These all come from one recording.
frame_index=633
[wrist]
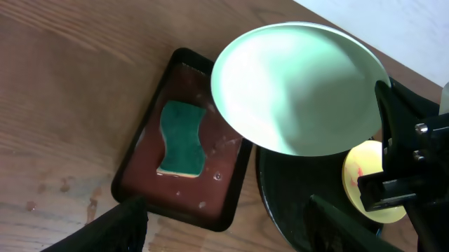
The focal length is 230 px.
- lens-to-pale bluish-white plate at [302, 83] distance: 24.5 centimeters
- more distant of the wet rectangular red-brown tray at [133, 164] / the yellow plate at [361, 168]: the yellow plate
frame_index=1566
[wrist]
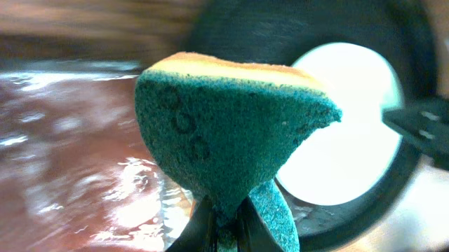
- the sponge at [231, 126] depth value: 7.0 centimeters
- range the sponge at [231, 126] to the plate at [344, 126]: 26.5 centimeters
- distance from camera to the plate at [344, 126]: 29.0 centimeters
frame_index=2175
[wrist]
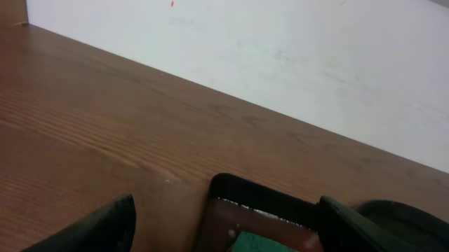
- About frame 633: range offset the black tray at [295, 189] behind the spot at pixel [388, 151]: 28.2 centimeters
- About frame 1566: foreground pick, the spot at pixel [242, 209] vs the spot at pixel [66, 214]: the spot at pixel [242, 209]
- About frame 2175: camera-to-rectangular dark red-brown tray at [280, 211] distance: 31.3 centimeters
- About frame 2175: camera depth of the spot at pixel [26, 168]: 25.6 centimeters
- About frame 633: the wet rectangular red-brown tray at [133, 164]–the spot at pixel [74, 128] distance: 10.0 centimeters
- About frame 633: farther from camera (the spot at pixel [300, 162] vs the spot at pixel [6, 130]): the spot at pixel [300, 162]
